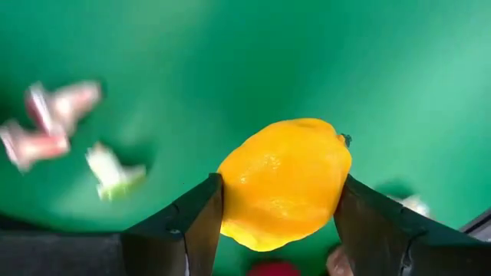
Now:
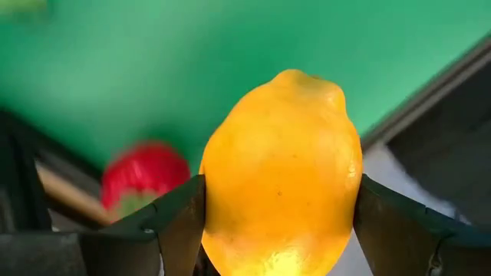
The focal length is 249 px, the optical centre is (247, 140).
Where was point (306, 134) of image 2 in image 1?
moved
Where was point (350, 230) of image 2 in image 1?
on the gripper
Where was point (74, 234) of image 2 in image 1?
on the gripper
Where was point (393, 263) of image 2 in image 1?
on the gripper
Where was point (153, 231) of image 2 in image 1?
on the gripper
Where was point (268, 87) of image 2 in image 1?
moved
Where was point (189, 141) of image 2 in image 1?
hidden
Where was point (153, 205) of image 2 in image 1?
on the gripper
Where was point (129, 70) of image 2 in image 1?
hidden
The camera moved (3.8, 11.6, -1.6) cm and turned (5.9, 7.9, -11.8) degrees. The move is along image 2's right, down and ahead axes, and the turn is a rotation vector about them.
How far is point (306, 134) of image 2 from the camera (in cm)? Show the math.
Match in image 1: it moved, so can't triangulate
Depth by eye ≈ 8.4 cm
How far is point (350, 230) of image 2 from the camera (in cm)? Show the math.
Match in image 1: it moves with the camera, so can't triangulate
Depth by eye ≈ 8.7 cm
